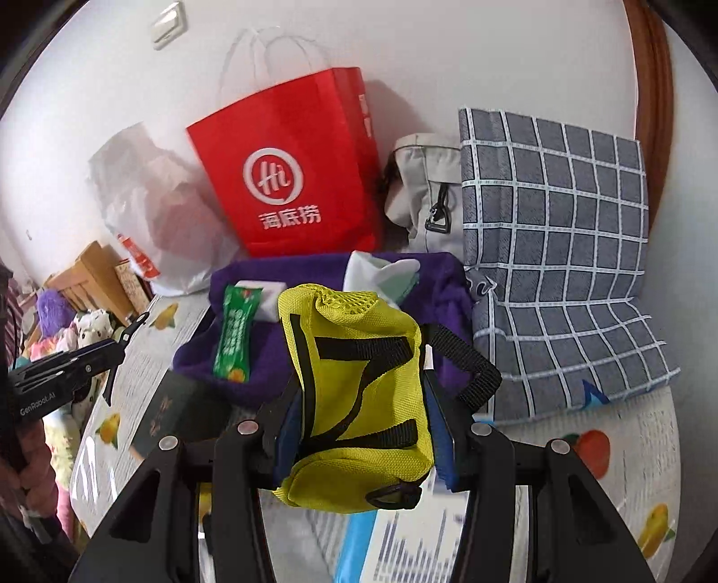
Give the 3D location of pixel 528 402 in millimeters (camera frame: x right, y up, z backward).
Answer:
(144, -86, -201)

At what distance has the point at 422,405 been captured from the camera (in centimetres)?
10.2

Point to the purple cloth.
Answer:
(280, 357)

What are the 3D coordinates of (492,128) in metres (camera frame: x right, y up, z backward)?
(0.129, 0.178, -0.214)

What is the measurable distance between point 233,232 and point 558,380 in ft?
1.702

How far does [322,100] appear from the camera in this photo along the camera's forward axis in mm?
240

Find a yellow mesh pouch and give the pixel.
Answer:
(359, 395)

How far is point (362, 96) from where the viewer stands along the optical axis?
0.965 ft

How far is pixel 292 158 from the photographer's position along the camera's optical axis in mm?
296

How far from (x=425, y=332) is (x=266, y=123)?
30.6cm

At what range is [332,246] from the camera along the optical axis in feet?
1.278

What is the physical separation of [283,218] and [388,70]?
0.272 m

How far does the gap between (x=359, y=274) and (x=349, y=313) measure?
15.3 centimetres

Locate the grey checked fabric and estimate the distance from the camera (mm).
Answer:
(557, 250), 242 mm

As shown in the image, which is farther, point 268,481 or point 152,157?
point 152,157

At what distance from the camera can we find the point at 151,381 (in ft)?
1.080

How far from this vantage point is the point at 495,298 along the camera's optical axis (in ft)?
0.854

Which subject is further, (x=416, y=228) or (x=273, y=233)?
(x=273, y=233)

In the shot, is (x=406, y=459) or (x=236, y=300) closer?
(x=406, y=459)

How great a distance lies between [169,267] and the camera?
0.370 metres
